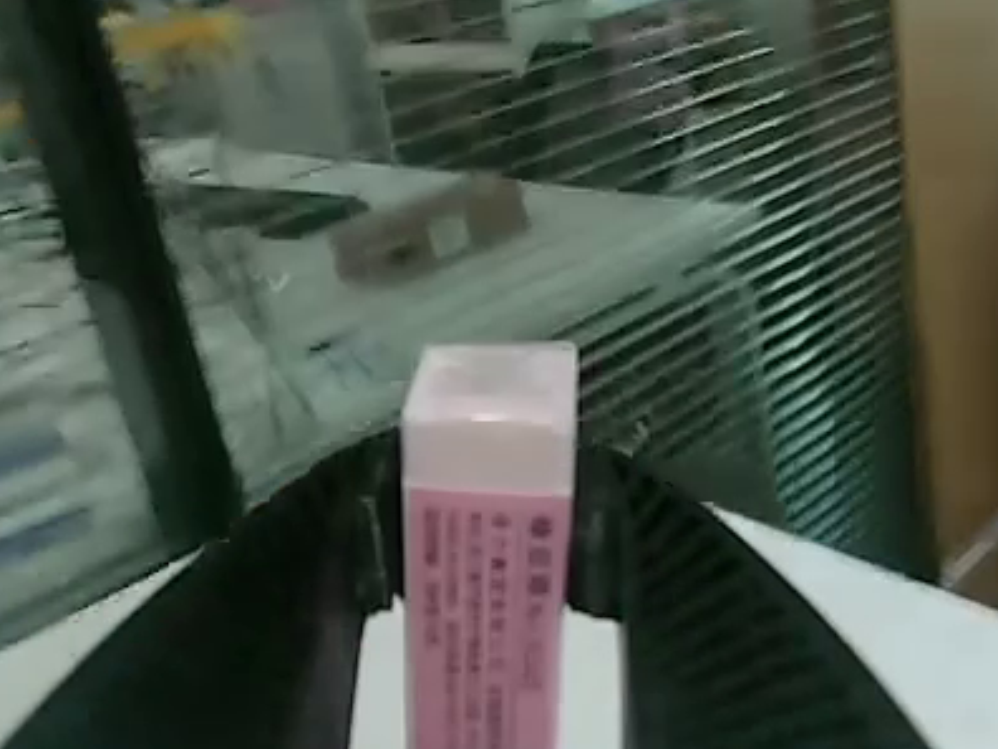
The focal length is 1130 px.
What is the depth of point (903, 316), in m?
1.222
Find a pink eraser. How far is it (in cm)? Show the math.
Location: (492, 412)
Opposite edges: (407, 612), (560, 612)
Size in the image = 560 - 407 = 153 px
Real size ≈ 1.8 cm
Depth = focal length * real size / size in the image = 1130 * 1.8 / 153 = 13.3 cm
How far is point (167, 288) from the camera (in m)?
0.698
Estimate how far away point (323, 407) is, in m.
0.796
